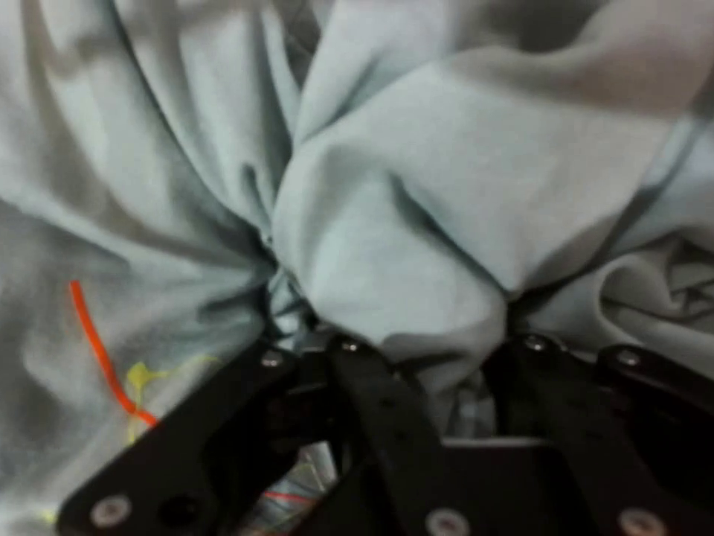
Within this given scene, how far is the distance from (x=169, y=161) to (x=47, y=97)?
0.037 m

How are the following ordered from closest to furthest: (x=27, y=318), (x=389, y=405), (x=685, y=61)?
(x=389, y=405), (x=685, y=61), (x=27, y=318)

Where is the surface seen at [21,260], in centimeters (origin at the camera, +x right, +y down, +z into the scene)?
(-9.2, -0.2, 14.4)

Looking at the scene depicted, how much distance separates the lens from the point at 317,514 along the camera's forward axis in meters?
0.082

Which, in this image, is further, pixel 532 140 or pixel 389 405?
pixel 532 140

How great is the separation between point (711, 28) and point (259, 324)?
0.415ft

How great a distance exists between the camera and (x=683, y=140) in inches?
5.10

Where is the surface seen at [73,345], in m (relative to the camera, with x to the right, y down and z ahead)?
(-0.080, 0.022, 0.148)

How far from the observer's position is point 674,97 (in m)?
0.123

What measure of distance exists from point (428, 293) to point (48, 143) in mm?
108

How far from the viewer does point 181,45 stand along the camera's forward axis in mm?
135

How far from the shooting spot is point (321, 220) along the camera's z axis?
0.130m

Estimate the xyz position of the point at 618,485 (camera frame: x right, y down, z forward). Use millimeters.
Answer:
(36, 30, 79)

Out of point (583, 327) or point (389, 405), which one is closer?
point (389, 405)

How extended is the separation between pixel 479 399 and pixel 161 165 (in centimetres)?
10.0

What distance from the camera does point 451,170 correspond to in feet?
0.401

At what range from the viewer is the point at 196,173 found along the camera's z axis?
14.6 centimetres

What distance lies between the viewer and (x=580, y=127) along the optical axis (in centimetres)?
12.3

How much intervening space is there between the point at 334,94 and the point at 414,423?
0.077 m

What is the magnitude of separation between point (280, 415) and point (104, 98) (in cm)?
9.5

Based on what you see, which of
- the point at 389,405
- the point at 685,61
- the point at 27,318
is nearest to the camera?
the point at 389,405

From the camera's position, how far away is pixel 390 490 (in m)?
0.075

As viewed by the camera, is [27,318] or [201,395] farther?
[27,318]
